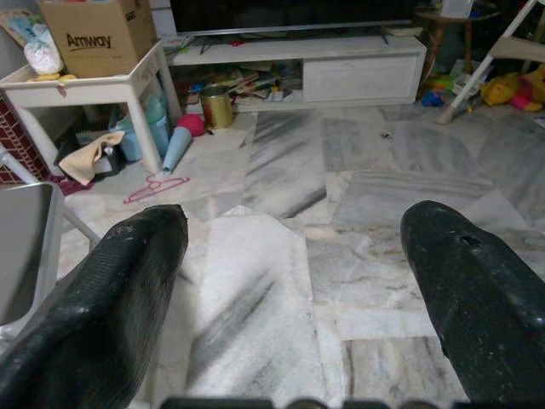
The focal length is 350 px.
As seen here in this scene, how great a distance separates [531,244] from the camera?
3.340ft

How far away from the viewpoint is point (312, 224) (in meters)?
1.131

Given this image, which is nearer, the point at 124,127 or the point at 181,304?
the point at 181,304

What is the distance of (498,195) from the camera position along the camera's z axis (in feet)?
3.904

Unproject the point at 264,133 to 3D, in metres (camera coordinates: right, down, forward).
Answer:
(-0.055, -0.320, 1.599)

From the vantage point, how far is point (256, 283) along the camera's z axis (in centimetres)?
97.0

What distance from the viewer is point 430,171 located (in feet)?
4.296

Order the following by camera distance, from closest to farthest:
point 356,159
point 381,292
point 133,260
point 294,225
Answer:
point 133,260, point 381,292, point 294,225, point 356,159

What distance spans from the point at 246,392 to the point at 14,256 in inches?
20.49

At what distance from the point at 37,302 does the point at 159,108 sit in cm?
104.0

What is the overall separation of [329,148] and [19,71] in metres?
1.218

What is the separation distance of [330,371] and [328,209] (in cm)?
54.2

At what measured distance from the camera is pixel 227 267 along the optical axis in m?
1.016

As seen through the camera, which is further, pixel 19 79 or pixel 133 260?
pixel 19 79

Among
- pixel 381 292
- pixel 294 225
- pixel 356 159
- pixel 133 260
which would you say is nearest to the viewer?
pixel 133 260

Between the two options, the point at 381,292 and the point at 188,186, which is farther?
the point at 188,186

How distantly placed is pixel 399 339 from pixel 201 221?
696mm

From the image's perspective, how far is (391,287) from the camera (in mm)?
934

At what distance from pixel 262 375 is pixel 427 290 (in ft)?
2.577

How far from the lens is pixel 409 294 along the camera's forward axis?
0.915m

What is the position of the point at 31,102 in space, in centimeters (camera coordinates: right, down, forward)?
(-86.7, -35.4, 122.3)

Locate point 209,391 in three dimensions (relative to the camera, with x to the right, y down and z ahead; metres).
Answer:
(-0.146, 0.413, 0.759)

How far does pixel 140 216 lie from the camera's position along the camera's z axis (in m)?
0.088
